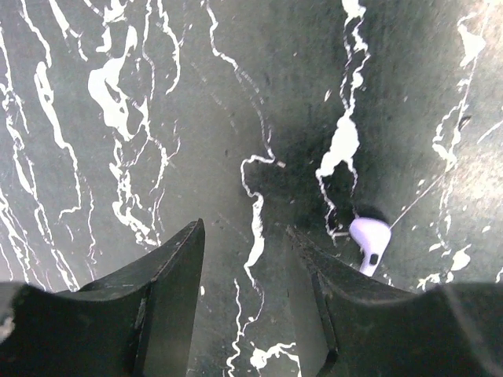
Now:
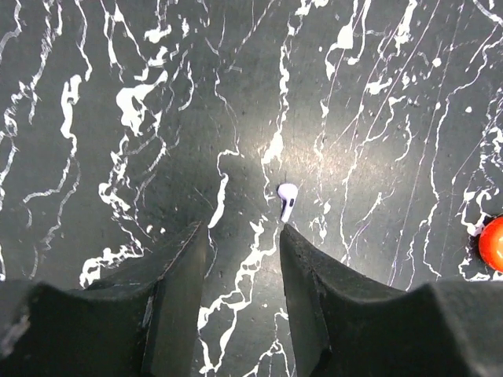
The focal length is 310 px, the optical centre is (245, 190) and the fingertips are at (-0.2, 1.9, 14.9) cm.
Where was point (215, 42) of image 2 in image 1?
out of view
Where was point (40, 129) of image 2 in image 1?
[38, 139]
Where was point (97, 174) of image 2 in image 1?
[106, 191]
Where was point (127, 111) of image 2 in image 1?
[106, 106]
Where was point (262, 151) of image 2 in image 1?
[315, 155]
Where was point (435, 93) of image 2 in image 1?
out of view
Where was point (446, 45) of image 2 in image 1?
out of view
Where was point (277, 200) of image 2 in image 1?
[351, 239]
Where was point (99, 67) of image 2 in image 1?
[55, 43]
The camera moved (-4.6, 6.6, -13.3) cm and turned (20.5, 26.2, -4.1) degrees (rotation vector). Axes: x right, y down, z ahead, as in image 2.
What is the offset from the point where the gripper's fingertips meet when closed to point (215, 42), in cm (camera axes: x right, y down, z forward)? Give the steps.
Match in image 1: out of view, so can't triangulate
Depth ≈ 25.6 cm
Right of the camera ≈ -2.5 cm
Down from the camera ≈ -12.4 cm
Offset = (right, down, depth) - fingertips = (-2.5, -12.4, 25.6) - (-0.2, 1.9, 14.9) = (-2.3, -14.3, 10.7) cm
Would closing now pinch that exact spot? no
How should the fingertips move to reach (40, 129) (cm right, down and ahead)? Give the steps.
Match in image 1: (38, 139)
Lens distortion: small
With the camera's turn undone = (38, 139) rotated by (-20.5, -26.2, 4.1) degrees = (-282, 225)
Parallax in x = -282 - 40 = -322 px
Pixels from centre = -282 - 245 = -527 px
Depth = (focal length * move right - pixels from centre * move ahead) / parallax = (310 * (-4.6) - (-527) * (-13.3)) / (-322) = (-1426 - 7009.1) / (-322) = -8435.1 / (-322) = 26.2 cm
Right of the camera ≈ -17.6 cm
Down from the camera ≈ -5.2 cm
Offset = (right, down, depth) - fingertips = (-17.6, -5.2, 26.2) - (-0.2, 1.9, 14.9) = (-17.4, -7.1, 11.3) cm
Would closing now pinch that exact spot? no
